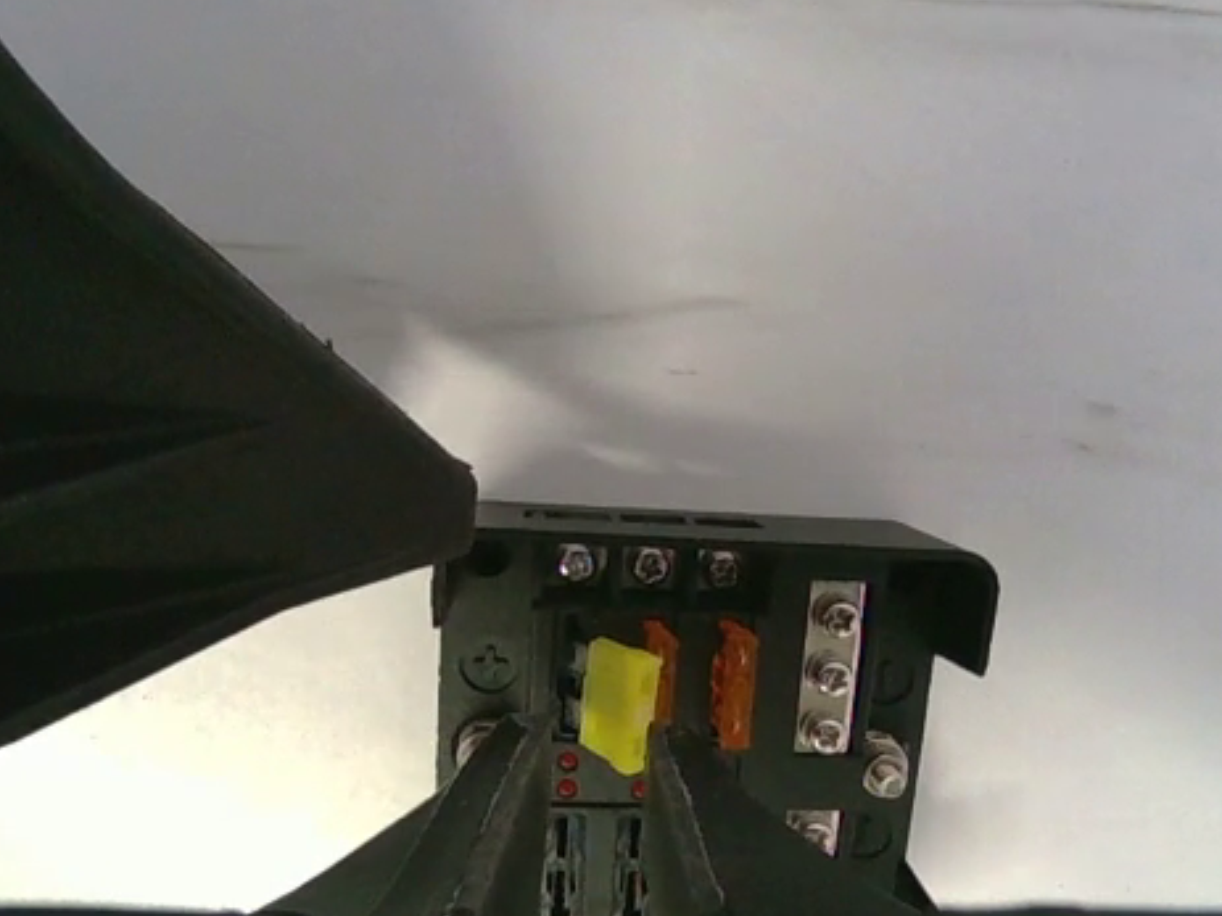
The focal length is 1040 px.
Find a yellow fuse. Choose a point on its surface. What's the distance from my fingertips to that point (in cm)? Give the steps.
Where the fingertips would meet: at (575, 740), depth ≈ 14.9 cm
Yellow fuse: at (621, 674), depth ≈ 15.6 cm
Ahead = object depth - fingertip depth = 15.6 - 14.9 = 0.7 cm
Right of the fingertips ≈ 0.7 cm
Down from the fingertips ≈ -0.9 cm
Total distance = √(ahead² + right² + down²) = √(0.7² + 0.7² + (-0.9)²) = 1.3 cm
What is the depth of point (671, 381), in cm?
18.2
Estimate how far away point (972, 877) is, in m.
0.21
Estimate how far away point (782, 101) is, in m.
0.17
